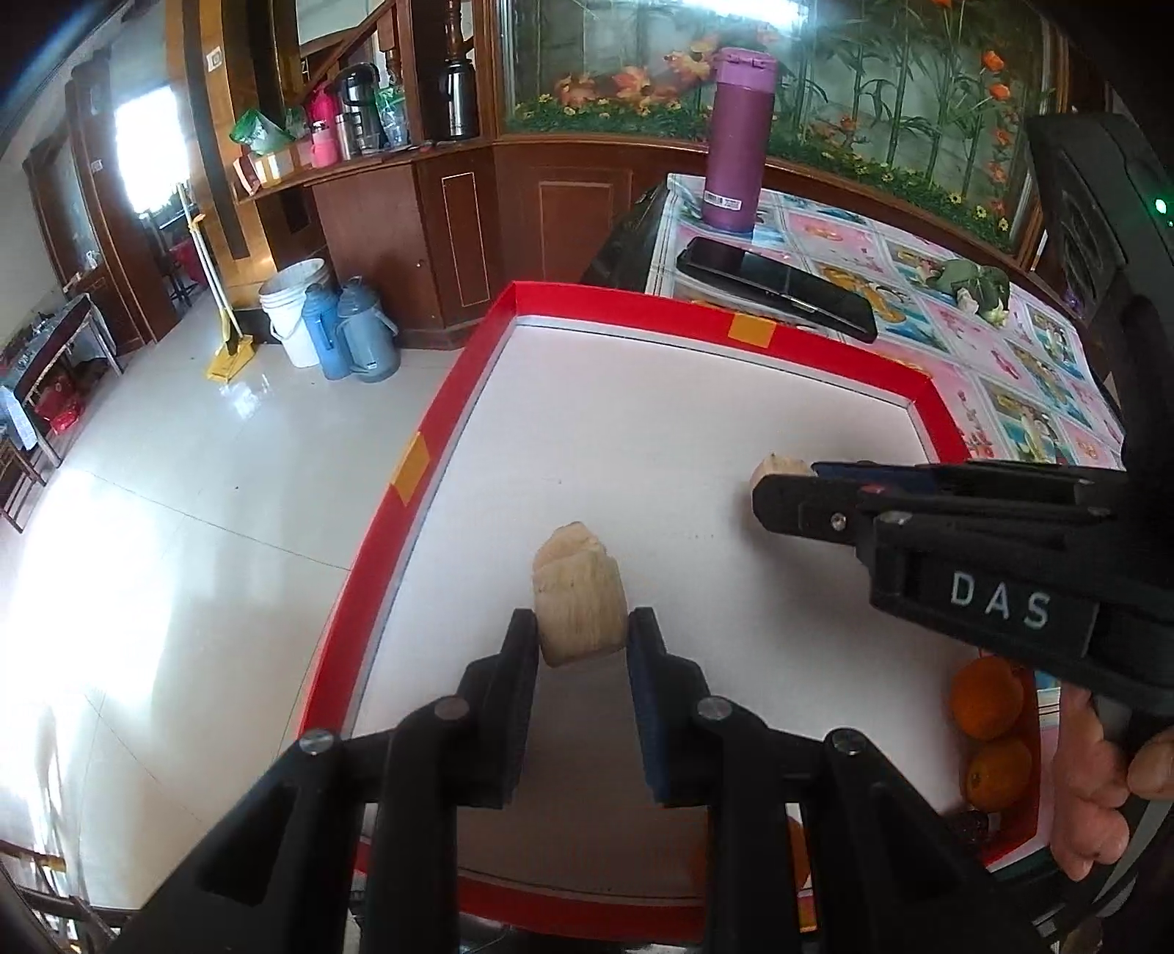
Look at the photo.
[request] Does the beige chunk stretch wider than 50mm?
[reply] no
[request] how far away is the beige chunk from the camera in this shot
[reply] 110mm
